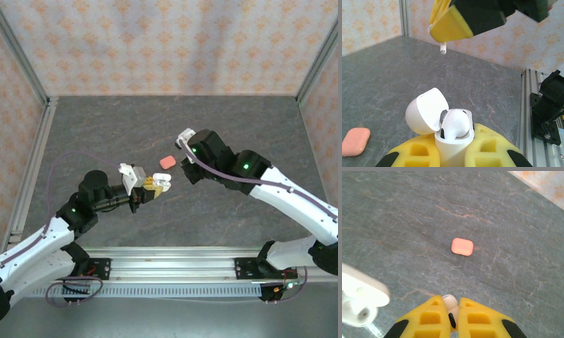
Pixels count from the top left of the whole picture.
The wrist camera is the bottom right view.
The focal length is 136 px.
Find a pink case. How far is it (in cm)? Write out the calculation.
Position in the image: (462, 246)
Opposite edges: (451, 244), (473, 249)
Span in pixels = sqrt((473 - 451)^2 + (249 - 244)^2) = 23 px
Physical span ≈ 6.0 cm
Distance = focal length * physical span / span in pixels = 136 * 6.0 / 23 = 35.5 cm
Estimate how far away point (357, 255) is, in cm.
35.3
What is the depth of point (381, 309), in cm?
31.7
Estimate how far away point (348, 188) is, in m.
0.417
